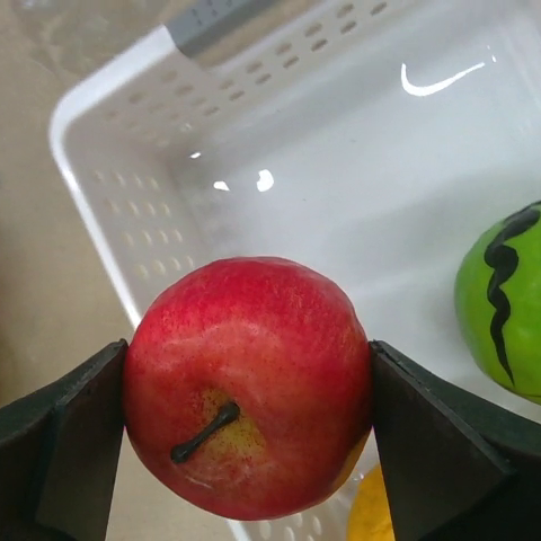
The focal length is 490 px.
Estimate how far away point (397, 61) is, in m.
0.23
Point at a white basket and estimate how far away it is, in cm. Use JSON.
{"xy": [337, 152], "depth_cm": 24.5}
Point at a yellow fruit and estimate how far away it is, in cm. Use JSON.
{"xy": [371, 504], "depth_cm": 20.2}
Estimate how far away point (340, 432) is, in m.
0.12
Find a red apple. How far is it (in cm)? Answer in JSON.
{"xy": [248, 388], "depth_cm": 11.9}
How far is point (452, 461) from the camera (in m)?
0.09
